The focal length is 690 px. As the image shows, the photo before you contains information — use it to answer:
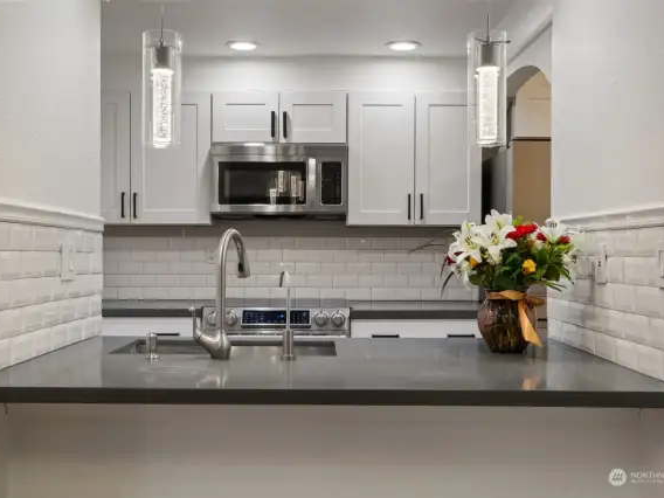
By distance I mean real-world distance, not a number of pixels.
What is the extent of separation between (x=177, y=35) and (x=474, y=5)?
172 cm

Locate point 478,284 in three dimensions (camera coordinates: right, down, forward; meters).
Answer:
(0.44, 0.11, 2.07)

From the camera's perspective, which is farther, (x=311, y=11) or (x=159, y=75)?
(x=311, y=11)

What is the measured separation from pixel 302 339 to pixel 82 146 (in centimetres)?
101

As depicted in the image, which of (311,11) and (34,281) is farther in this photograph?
(311,11)

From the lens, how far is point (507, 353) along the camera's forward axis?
2.08 metres

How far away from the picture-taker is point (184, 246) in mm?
4478

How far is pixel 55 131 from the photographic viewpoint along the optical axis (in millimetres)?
2060

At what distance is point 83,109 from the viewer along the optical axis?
2.31 m

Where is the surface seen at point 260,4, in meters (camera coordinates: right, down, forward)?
(-0.35, -1.18, 3.31)

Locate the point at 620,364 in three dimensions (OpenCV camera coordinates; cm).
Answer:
(77, 31, 185)

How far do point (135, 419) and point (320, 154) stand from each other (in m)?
2.55

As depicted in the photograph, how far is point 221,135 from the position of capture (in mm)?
4147

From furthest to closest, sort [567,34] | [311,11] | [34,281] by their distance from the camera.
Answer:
1. [311,11]
2. [567,34]
3. [34,281]

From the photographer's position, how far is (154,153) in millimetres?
4140

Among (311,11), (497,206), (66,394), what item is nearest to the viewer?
(66,394)

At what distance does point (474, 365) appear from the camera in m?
1.85

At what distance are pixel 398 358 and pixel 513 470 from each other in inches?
16.9

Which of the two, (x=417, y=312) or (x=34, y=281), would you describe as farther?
(x=417, y=312)

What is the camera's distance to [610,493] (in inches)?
68.3

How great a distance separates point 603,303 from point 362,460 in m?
0.83

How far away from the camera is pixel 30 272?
73.9 inches

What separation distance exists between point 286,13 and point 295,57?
801mm
